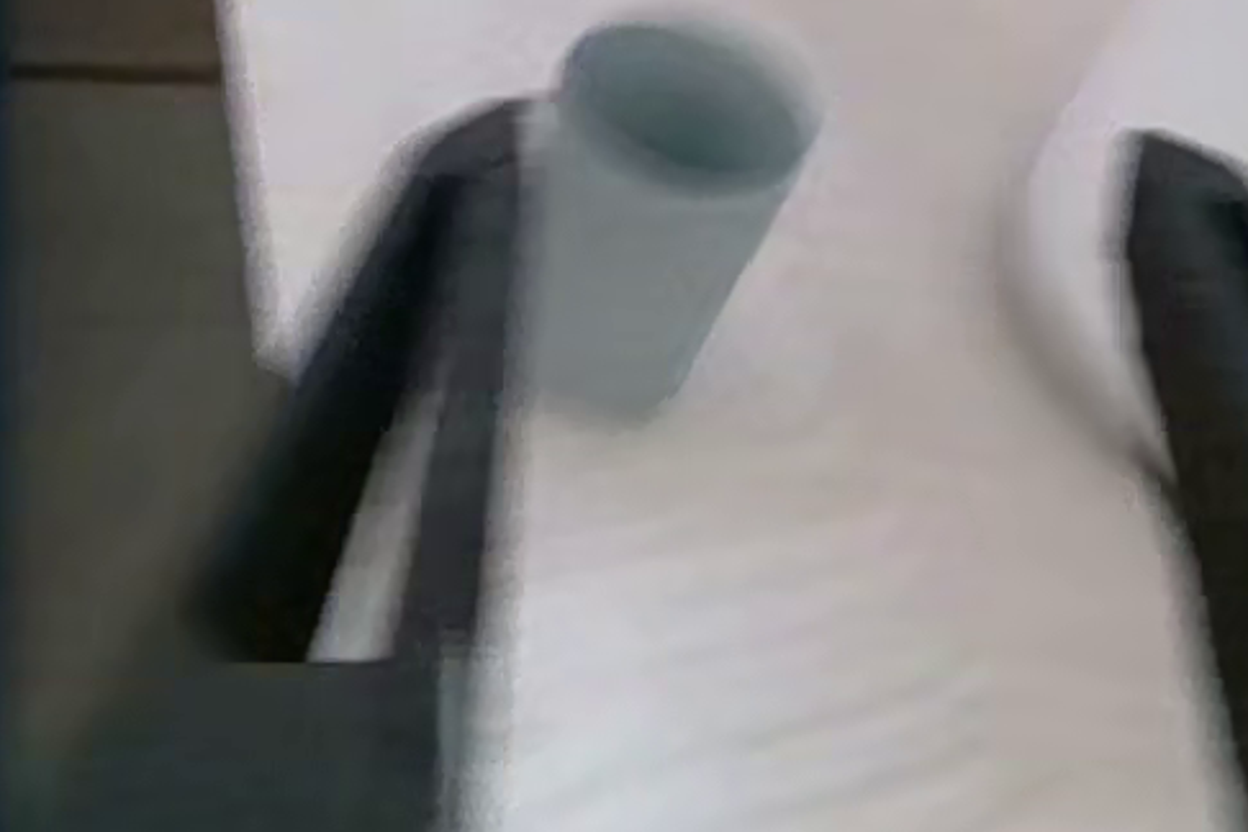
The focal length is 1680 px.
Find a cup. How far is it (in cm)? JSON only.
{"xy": [658, 209], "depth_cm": 46.7}
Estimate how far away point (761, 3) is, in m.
0.716
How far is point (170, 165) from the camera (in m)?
1.535
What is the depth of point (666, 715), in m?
0.469
